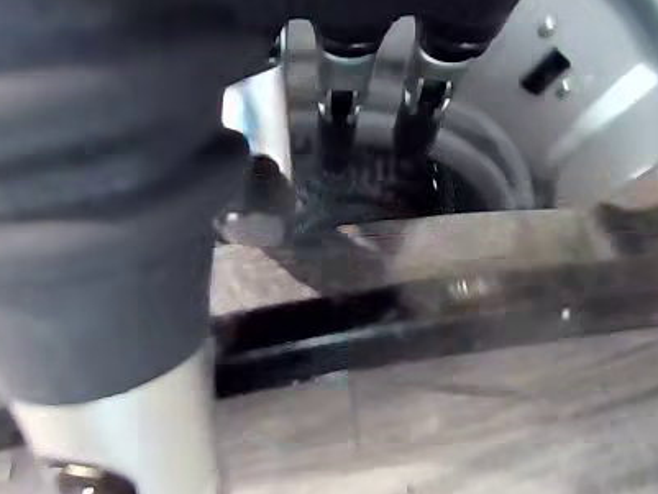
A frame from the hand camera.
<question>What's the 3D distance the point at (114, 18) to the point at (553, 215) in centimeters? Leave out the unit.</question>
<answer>9.8</answer>
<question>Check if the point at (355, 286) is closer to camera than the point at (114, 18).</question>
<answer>no</answer>
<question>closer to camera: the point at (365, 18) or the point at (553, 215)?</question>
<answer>point at (365, 18)</answer>
